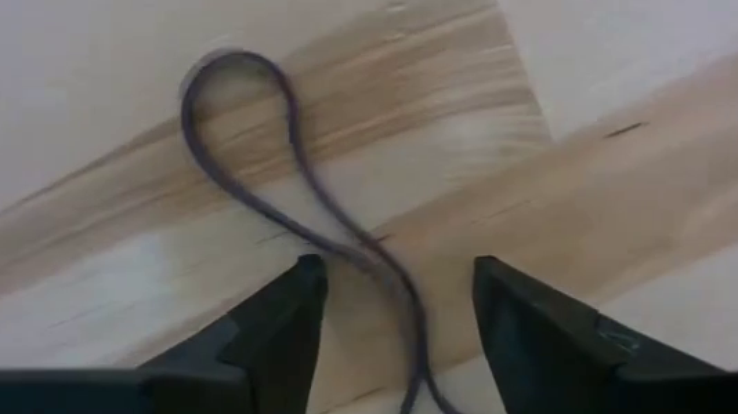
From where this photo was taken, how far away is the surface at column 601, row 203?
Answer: 4.1 in
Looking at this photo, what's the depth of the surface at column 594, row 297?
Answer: 4.4 in
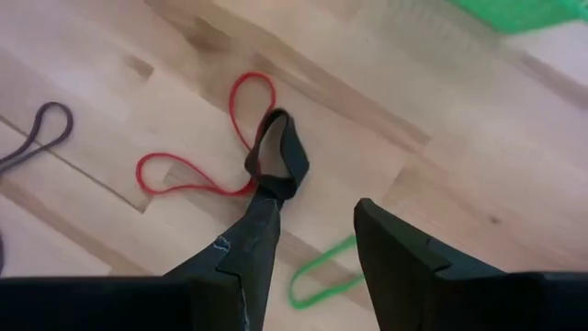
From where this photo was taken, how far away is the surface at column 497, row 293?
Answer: 1.7 in
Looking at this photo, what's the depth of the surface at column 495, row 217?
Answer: 7.3 in
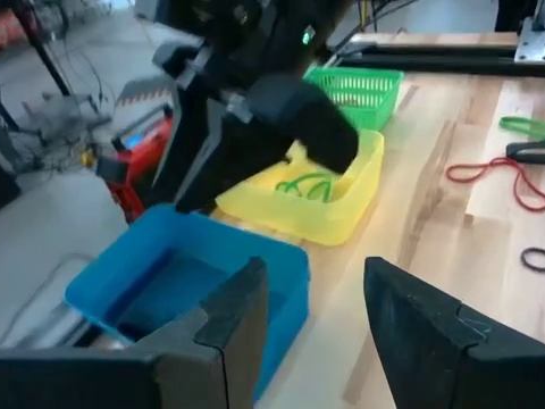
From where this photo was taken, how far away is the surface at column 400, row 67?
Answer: 25.0 in
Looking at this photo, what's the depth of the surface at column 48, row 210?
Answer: 82.7 in
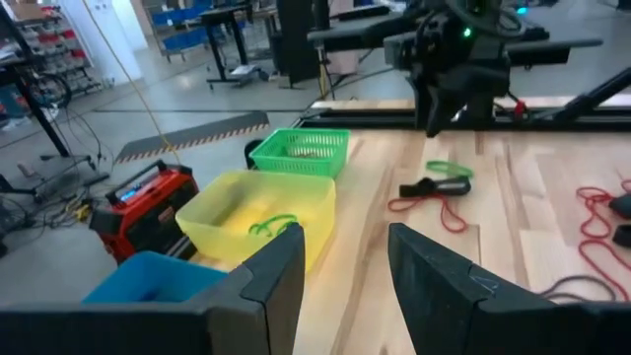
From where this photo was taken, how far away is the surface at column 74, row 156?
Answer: 114.0 in
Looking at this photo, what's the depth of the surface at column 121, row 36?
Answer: 199.7 in
